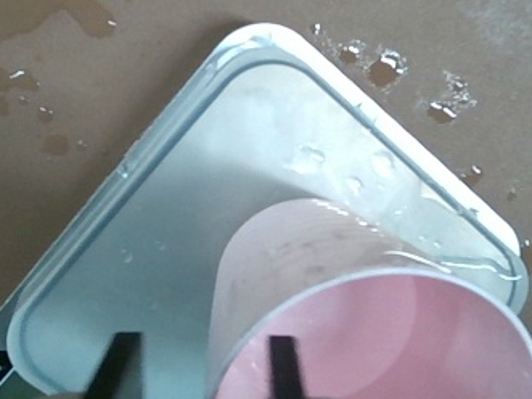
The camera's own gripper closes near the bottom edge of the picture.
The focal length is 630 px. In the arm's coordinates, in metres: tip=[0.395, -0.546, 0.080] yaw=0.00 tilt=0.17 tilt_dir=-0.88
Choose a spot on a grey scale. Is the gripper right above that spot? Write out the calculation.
Grey scale: at (159, 250)
Where the gripper would land: (203, 393)
Error right in the picture: about -0.011 m
Error up in the picture: about 0.022 m
Picture right, in the arm's axes = (cos(yaw), sin(yaw)) = (cos(0.00), sin(0.00)) = (1.000, 0.000)
Picture up, in the arm's axes = (-sin(yaw), cos(yaw)) = (0.000, 1.000)
Move = error right * picture right + error up * picture up = -0.011 * (1.000, 0.000) + 0.022 * (0.000, 1.000) = (-0.011, 0.022) m
Goal = tip + move = (0.395, -0.546) + (-0.011, 0.022) = (0.384, -0.524) m
Length of the move = sqrt((-0.011)^2 + 0.022^2) = 0.025 m
Lined up (within 0.02 m)? 0.025 >= 0.02, so no
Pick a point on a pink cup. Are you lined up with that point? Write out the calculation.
Pink cup: at (399, 362)
Where the gripper would land: (203, 393)
Error right in the picture: about 0.065 m
Error up in the picture: about -0.015 m (measured parallel to the ground, though from here the point appears above the landing spot)
Picture right, in the arm's axes = (cos(yaw), sin(yaw)) = (cos(0.00), sin(0.00)) = (1.000, 0.000)
Picture up, in the arm's axes = (-sin(yaw), cos(yaw)) = (0.000, 1.000)
Move = error right * picture right + error up * picture up = 0.065 * (1.000, 0.000) + (-0.015) * (0.000, 1.000) = (0.065, -0.015) m
Goal = tip + move = (0.395, -0.546) + (0.065, -0.015) = (0.460, -0.561) m
Length of the move = sqrt(0.065^2 + (-0.015)^2) = 0.067 m
Lined up (within 0.02 m)? 0.067 >= 0.02, so no
